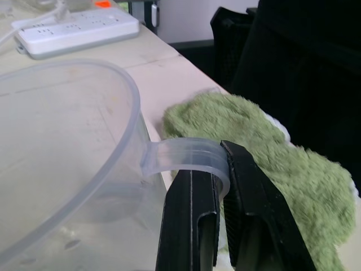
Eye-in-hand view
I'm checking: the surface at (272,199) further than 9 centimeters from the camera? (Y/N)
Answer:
N
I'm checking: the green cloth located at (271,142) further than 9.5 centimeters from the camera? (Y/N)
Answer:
Y
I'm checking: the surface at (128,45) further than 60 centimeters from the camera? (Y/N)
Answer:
N
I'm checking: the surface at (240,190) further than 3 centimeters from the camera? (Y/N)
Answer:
Y
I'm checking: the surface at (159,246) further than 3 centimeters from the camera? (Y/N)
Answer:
Y
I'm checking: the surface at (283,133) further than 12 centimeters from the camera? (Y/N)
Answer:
Y
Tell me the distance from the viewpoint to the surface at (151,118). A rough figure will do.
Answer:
roughly 23 centimeters
